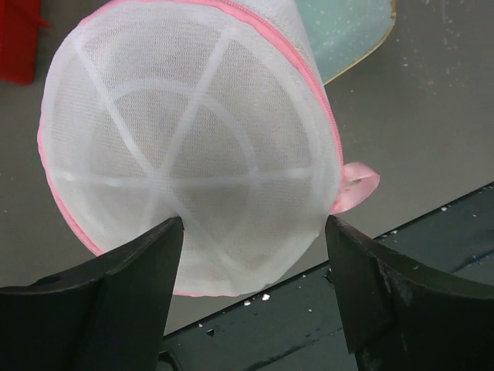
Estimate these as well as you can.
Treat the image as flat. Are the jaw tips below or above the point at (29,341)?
In the image, the jaw tips are above the point at (29,341).
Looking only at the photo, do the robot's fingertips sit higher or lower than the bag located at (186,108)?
The robot's fingertips are lower in the photo.
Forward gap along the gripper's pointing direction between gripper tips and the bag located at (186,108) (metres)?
Around 0.026 m to go.
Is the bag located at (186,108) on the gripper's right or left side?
It's left for the bag located at (186,108).
